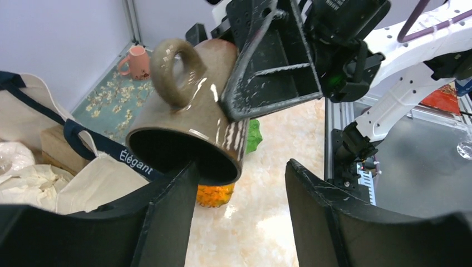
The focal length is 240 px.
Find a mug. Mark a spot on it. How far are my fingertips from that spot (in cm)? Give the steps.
Where the fingertips would meet: pixel (239, 164), depth: about 14.9 cm
Mug: pixel (138, 60), depth: about 69.2 cm
Ahead = object depth - fingertip depth = 69.2 - 14.9 = 54.3 cm
Right of the fingertips: about -29.4 cm
Down from the fingertips: about -23.0 cm
Total distance = sqrt(ahead^2 + right^2 + down^2) = sqrt(54.3^2 + (-29.4)^2 + (-23.0)^2) = 65.9 cm
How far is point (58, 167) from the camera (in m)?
0.456
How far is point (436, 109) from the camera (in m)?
0.883
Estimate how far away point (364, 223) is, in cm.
5.5
